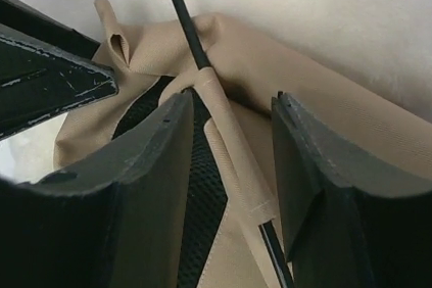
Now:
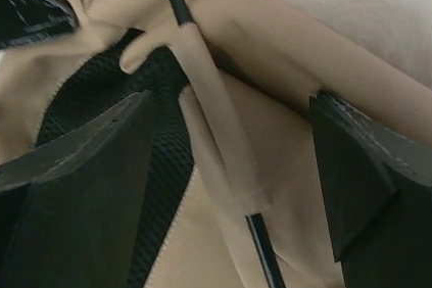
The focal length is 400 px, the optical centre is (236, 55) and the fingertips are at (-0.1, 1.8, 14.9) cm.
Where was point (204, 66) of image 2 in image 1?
[218, 100]
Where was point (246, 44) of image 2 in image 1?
[251, 78]
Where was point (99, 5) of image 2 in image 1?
[138, 59]
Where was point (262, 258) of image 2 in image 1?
[275, 263]
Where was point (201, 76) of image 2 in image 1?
[218, 109]
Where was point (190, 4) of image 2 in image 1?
[207, 50]
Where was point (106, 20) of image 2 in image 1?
[144, 72]
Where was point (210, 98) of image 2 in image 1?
[226, 128]
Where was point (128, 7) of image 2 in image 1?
[161, 59]
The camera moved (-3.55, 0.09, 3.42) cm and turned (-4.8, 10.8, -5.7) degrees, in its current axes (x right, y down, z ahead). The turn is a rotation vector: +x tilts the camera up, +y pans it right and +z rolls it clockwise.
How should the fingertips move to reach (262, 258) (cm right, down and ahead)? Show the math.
Same point in image 1: (275, 263)
Lens distortion: small
With the camera's turn undone = (275, 263) rotated by (4.8, -10.8, 5.7) degrees = (181, 222)
Shift in x = 181 − 262 = -81 px
Pixels from centre = 181 − 236 = -55 px
Depth = (focal length × move right − pixels from centre × move ahead) ÷ shift = (400 × (-3.55) − (-55) × 3.42) ÷ (-81) = (-1420 − (-188.1)) ÷ (-81) = -1231.9 ÷ (-81) = 15.2 cm
Right of the camera = (x − centre x) × depth ÷ focal length = (262 − 236) × 15.2 ÷ 400 = 1.0 cm
Down from the camera = (y − centre y) × depth ÷ focal length = (258 − 55) × 15.2 ÷ 400 = 7.7 cm
Offset = (right, down, depth) − fingertips = (1.0, 7.7, 15.2) − (-0.1, 1.8, 14.9) = (1.1, 5.9, 0.3) cm
If I closed now, would that point be between the fingertips? no
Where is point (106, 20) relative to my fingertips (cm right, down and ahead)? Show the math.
Same point in image 1: (144, 72)
Lens distortion: small
With the camera's turn undone = (144, 72) rotated by (4.8, -10.8, 5.7) degrees = (60, 25)
Shift in x = 60 − 106 = -46 px
Pixels from centre = 60 − 236 = -176 px
Depth = (focal length × move right − pixels from centre × move ahead) ÷ shift = (400 × (-3.55) − (-176) × 3.42) ÷ (-46) = (-1420 − (-601.92)) ÷ (-46) = -818.08 ÷ (-46) = 17.8 cm
Right of the camera = (x − centre x) × depth ÷ focal length = (106 − 236) × 17.8 ÷ 400 = -5.8 cm
Down from the camera = (y − centre y) × depth ÷ focal length = (20 − 55) × 17.8 ÷ 400 = -1.6 cm
Offset = (right, down, depth) − fingertips = (-5.8, -1.6, 17.8) − (-0.1, 1.8, 14.9) = (-5.7, -3.4, 2.9) cm
If I closed now, would that point be between the fingertips? no
